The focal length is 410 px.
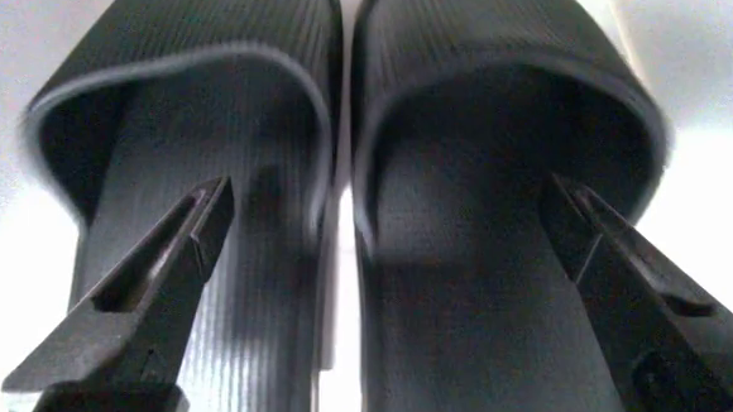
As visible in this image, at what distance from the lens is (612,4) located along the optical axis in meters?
0.228

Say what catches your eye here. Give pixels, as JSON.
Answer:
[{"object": "black slippers", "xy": [489, 85]}]

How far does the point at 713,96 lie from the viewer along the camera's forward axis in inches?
7.71

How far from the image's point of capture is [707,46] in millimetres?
197

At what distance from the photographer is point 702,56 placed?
19.8 cm
